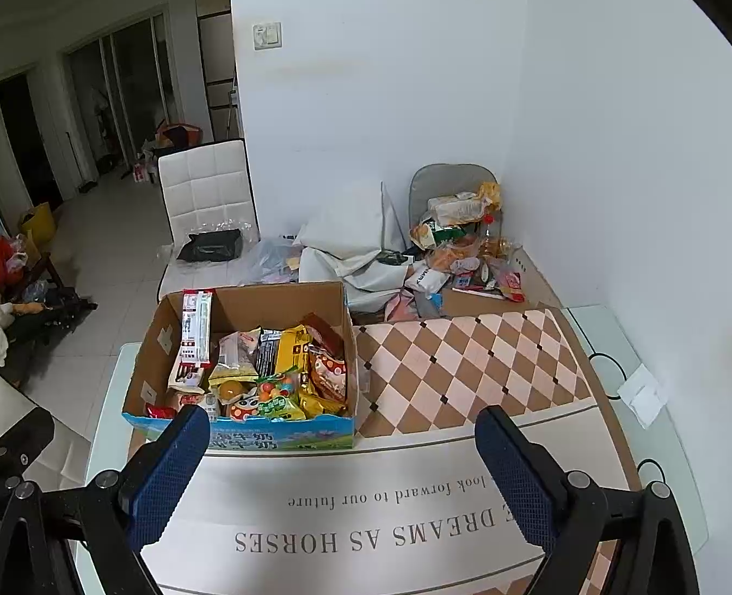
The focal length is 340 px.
Measured point to point, the surface at 121,222 and the checked brown-and-cream cloth at 453,368 are 122.3 inches apart.
In this image, the depth of the surface at 200,245 is roughly 51.3 inches.
Of the open cardboard box at 246,303 and the surface at 495,196, the more remote from the camera is the surface at 495,196.
From the camera's viewpoint, the farther of the checked brown-and-cream cloth at 453,368 and the surface at 274,252 is the surface at 274,252.
When the surface at 358,92 and the surface at 363,198 are compared by camera distance, the farther is the surface at 363,198.
The picture puts the surface at 121,222 at a depth of 95.5 inches.
Along the camera's viewing axis, the surface at 313,158 is 45.4 inches out.
